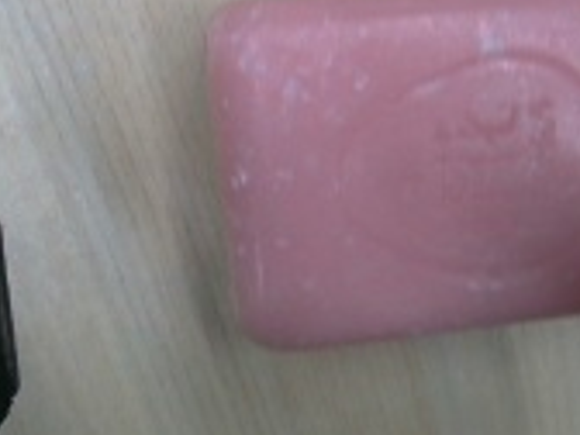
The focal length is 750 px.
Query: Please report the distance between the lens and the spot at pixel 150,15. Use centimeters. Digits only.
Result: 12.4
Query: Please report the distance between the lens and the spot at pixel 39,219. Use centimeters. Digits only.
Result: 13.3
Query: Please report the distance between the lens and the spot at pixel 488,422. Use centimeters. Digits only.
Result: 15.0
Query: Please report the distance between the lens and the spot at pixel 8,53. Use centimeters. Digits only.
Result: 12.4
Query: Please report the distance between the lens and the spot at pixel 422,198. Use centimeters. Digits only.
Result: 10.6
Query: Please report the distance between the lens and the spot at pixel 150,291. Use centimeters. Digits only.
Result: 13.8
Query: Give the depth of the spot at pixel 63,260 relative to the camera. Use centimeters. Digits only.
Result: 13.5
